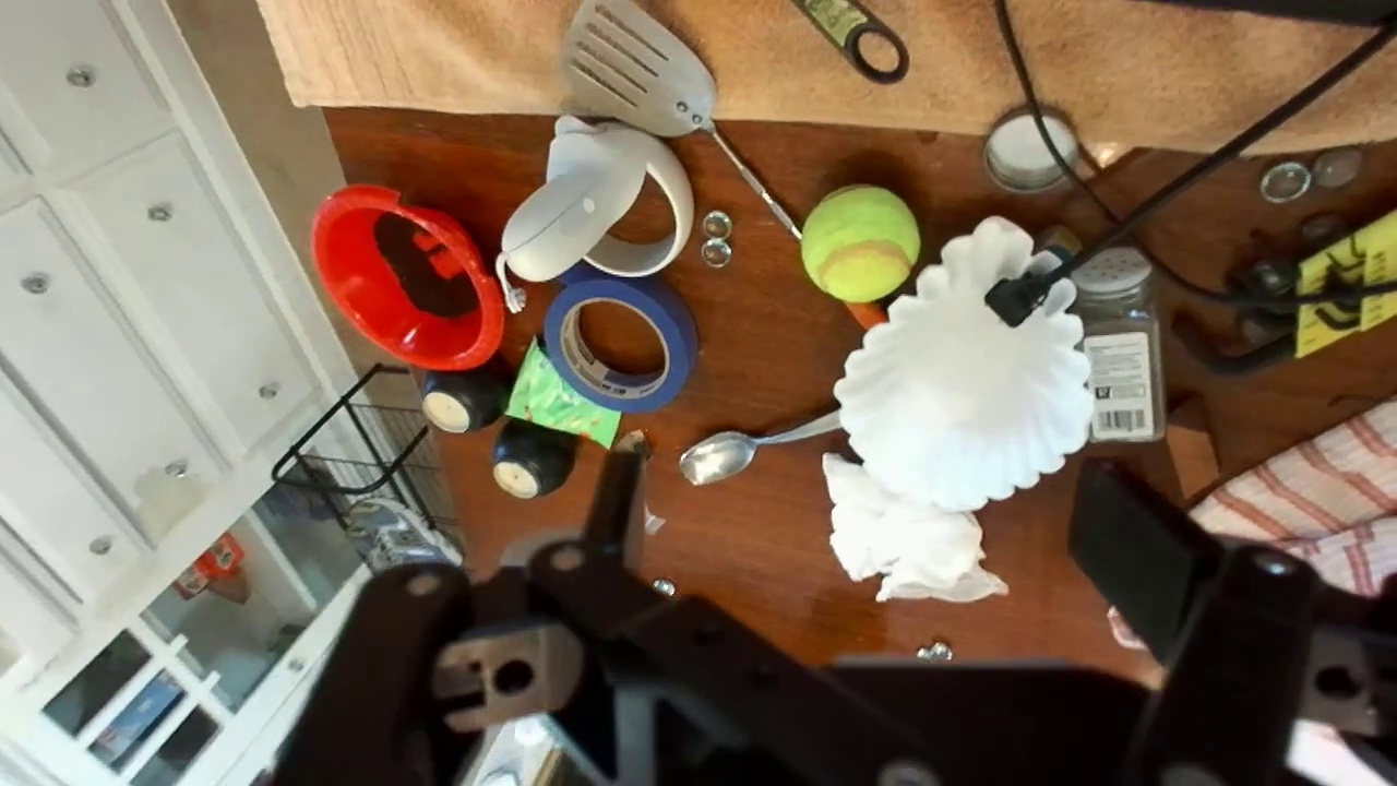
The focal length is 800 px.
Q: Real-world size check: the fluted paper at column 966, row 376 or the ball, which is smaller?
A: The ball.
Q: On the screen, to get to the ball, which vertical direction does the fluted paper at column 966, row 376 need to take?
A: Up.
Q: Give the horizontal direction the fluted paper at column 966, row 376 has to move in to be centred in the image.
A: Left.
